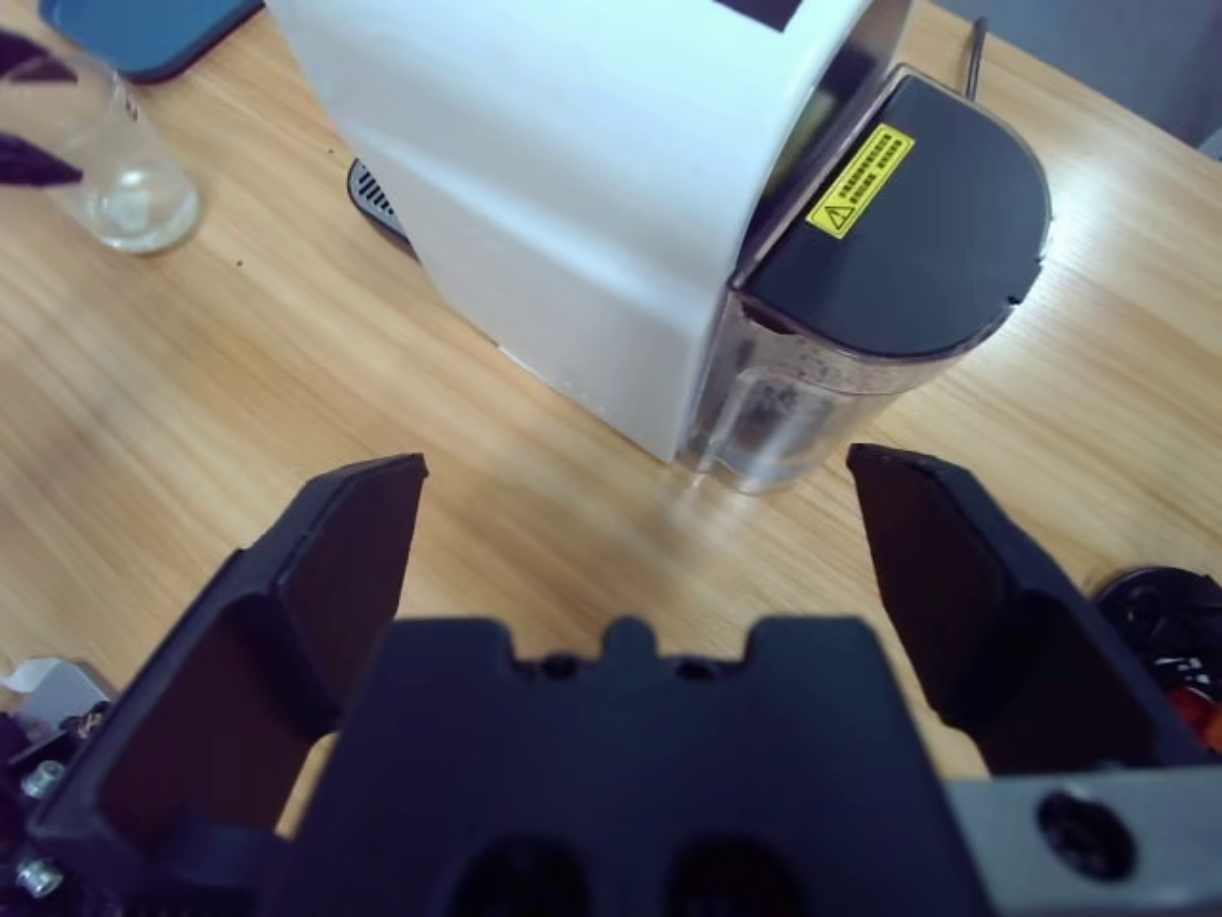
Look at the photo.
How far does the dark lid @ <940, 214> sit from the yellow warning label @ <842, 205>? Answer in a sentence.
The yellow warning label @ <842, 205> and the dark lid @ <940, 214> sit about 1in from each other.

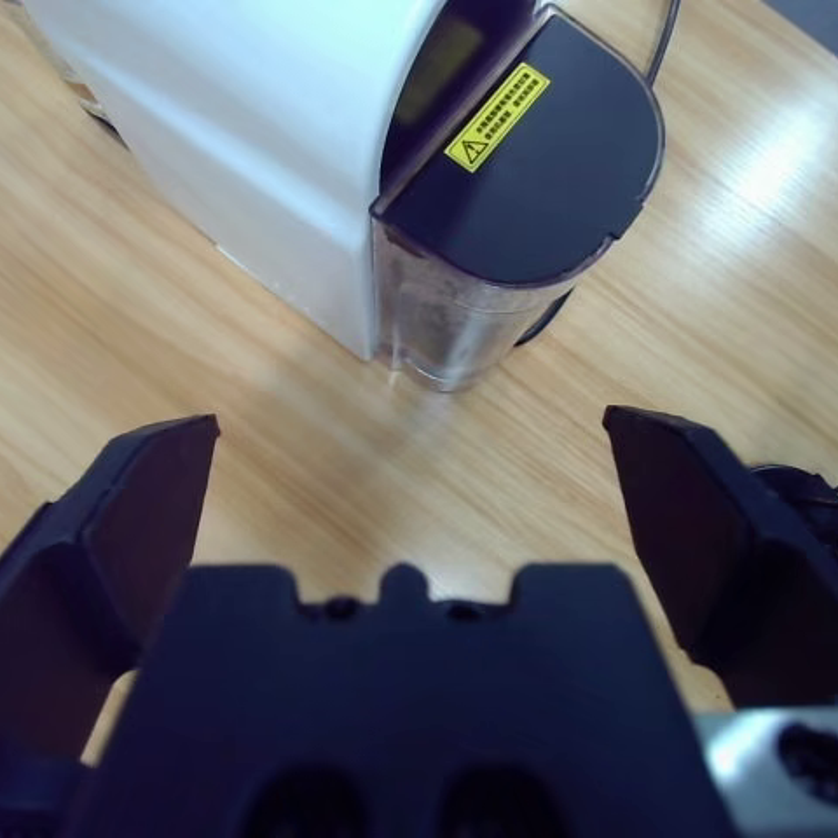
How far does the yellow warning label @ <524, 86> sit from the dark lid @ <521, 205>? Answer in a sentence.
The dark lid @ <521, 205> and the yellow warning label @ <524, 86> sit about 2in from each other.

